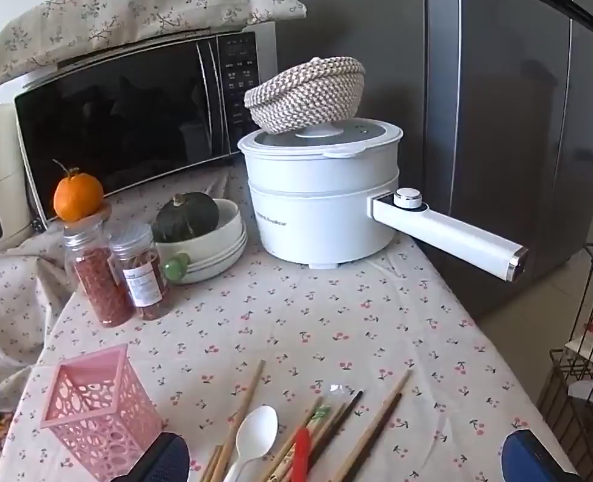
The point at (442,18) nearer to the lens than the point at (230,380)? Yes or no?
no
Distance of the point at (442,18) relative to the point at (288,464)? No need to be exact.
62 centimetres
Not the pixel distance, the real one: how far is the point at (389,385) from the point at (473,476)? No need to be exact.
13 centimetres
